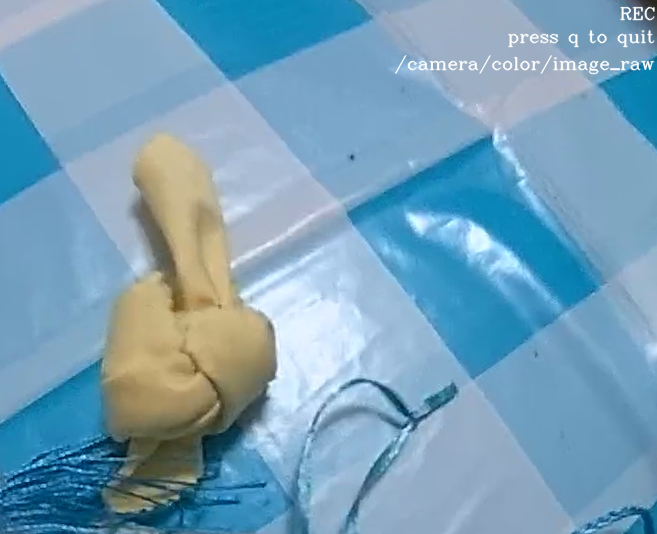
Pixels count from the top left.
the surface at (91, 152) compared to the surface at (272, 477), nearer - The surface at (272, 477)
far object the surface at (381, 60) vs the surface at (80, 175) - The surface at (381, 60)
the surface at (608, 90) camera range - 0.242 meters
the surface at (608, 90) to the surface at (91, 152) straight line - 0.172 meters
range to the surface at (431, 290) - 0.195 meters
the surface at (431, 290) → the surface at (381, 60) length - 0.081 meters
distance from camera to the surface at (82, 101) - 0.208 meters
